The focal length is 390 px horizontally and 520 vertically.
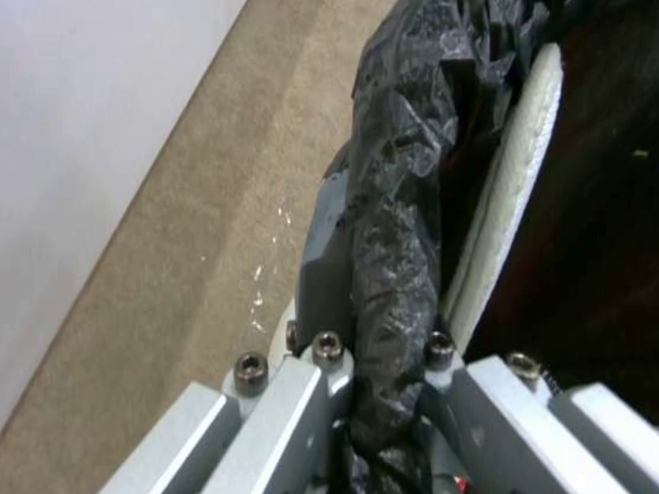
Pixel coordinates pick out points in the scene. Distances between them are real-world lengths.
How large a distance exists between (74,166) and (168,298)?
0.540ft

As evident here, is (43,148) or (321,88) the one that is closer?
(43,148)

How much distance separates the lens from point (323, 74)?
2.509 ft

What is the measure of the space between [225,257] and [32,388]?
0.255 meters

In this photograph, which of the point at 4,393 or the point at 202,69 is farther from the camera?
the point at 202,69

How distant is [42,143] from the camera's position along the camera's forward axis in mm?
372

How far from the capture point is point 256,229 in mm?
585

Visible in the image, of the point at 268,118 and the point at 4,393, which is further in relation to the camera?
the point at 268,118

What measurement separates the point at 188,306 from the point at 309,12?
559 mm

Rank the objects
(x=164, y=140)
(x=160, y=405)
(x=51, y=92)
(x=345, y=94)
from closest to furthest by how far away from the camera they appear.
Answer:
1. (x=51, y=92)
2. (x=160, y=405)
3. (x=164, y=140)
4. (x=345, y=94)

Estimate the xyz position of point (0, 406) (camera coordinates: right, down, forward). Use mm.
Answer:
(-358, 131, 409)

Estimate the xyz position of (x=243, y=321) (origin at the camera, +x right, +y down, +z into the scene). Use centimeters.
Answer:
(-11.8, 7.6, 52.5)

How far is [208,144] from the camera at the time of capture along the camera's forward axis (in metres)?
0.632

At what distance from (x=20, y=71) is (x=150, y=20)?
19.6 centimetres

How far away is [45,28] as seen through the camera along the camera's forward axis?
0.344 metres

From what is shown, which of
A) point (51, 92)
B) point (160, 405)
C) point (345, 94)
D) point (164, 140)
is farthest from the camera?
point (345, 94)

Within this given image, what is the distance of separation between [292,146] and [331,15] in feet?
1.021

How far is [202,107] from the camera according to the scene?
2.167 ft

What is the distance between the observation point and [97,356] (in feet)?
1.542

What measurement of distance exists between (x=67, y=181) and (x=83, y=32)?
12.1 cm

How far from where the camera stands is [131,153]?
1.729 ft

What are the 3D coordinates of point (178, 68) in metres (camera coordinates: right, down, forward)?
(-0.233, -0.206, 0.593)

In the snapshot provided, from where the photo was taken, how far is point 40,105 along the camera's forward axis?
0.359m
